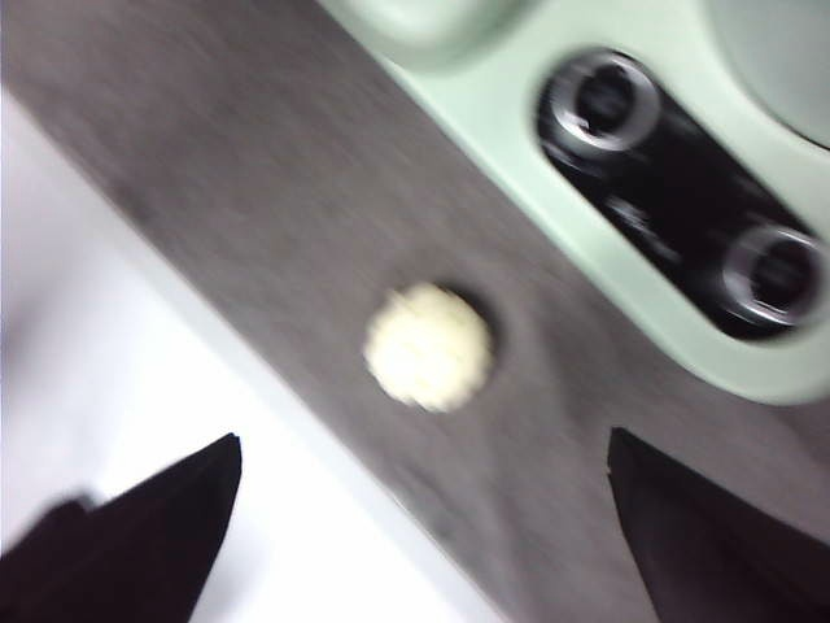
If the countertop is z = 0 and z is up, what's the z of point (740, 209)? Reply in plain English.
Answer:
Relative to the countertop, the height of point (740, 209) is 58 mm.
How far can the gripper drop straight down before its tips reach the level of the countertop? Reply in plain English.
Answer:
The tool tip's height over the countertop is 169 mm.
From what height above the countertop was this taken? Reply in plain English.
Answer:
The lens's height over the countertop is 291 mm.
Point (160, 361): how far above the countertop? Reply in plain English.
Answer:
Measured up from the countertop, point (160, 361) is at 0 mm.
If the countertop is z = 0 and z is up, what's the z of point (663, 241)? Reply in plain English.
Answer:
Measured up from the countertop, point (663, 241) is at 57 mm.
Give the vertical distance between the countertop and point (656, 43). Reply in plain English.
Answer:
Point (656, 43) is 55 mm above the countertop.
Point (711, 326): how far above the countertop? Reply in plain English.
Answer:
Point (711, 326) is 57 mm above the countertop.
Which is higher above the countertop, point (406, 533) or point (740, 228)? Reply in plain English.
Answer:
Of point (406, 533) and point (740, 228), point (740, 228) is higher.
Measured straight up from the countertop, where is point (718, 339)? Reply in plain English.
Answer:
Point (718, 339) is 56 mm above the countertop.
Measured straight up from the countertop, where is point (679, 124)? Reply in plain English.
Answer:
Relative to the countertop, the height of point (679, 124) is 57 mm.
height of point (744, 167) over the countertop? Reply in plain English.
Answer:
Relative to the countertop, the height of point (744, 167) is 56 mm.
